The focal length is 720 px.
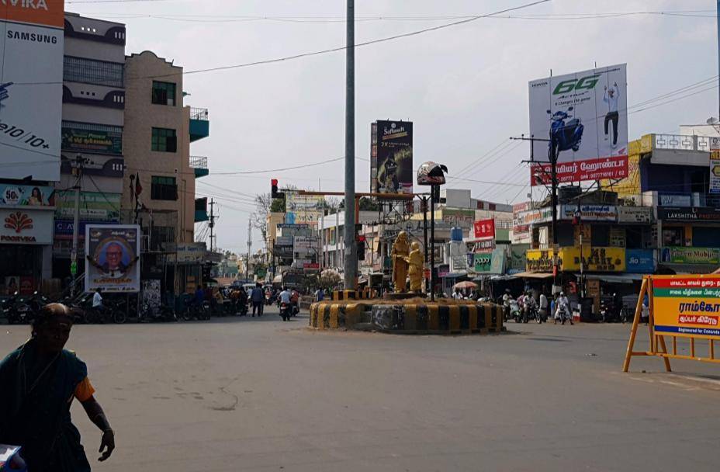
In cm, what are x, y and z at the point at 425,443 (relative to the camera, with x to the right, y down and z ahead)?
(63, 199, 695)

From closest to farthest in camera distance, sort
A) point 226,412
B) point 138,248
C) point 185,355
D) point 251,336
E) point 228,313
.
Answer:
1. point 226,412
2. point 185,355
3. point 251,336
4. point 138,248
5. point 228,313

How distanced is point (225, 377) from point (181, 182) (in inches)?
1441

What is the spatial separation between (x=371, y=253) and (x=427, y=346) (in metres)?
50.8

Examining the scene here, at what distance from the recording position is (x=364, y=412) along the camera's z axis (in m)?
8.41

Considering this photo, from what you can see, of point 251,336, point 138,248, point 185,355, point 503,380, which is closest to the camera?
point 503,380

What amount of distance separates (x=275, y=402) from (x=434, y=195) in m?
20.7

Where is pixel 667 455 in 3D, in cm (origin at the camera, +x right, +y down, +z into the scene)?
(279, 199, 658)

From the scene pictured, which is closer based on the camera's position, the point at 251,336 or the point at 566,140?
the point at 251,336

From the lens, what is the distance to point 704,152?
1688 inches

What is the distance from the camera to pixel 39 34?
37.6 meters

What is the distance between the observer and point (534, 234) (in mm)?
44562

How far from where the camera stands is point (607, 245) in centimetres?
4112

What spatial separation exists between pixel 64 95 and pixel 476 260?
89.9 ft

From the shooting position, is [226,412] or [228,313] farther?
[228,313]

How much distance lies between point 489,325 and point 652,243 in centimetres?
2319

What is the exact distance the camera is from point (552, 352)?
53.6ft

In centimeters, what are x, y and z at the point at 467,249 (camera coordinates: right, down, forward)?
(772, 97, 5203)

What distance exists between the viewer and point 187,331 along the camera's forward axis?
75.6 feet

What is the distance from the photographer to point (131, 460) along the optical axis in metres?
6.26

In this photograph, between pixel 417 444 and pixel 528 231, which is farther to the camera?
pixel 528 231

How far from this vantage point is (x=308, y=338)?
18.9 m

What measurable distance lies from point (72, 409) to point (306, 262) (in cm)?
7112
